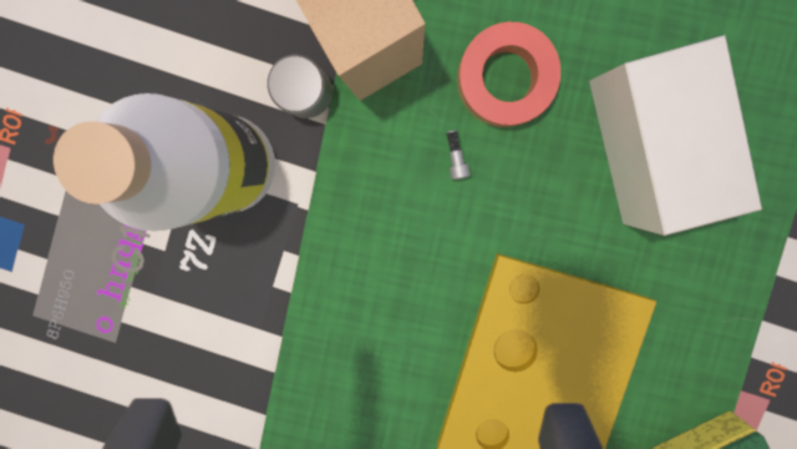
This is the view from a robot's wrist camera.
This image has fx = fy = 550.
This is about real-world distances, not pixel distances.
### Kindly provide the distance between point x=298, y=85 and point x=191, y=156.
about 9.1 centimetres

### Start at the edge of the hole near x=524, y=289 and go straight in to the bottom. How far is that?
about 0.5 centimetres

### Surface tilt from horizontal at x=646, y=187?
about 89 deg

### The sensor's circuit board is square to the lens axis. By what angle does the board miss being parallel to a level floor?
about 6 deg

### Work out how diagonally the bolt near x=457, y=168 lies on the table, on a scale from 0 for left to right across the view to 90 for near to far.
about 78 deg

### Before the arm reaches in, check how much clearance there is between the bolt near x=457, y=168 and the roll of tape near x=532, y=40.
about 1.4 centimetres

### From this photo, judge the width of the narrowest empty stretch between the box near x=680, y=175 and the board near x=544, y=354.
about 3.9 centimetres

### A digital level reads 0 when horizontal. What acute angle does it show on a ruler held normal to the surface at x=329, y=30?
about 90 deg

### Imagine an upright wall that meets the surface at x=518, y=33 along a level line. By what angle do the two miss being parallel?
about 90 deg

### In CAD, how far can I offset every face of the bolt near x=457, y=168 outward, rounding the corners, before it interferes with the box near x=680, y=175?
about 8.3 centimetres

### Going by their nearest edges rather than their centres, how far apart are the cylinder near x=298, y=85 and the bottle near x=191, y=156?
about 2.1 centimetres

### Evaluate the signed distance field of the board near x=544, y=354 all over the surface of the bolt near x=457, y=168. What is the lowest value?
about 5.1 centimetres

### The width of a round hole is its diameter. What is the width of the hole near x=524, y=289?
about 1.9 centimetres

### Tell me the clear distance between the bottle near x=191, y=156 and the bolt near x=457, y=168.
about 10.7 centimetres

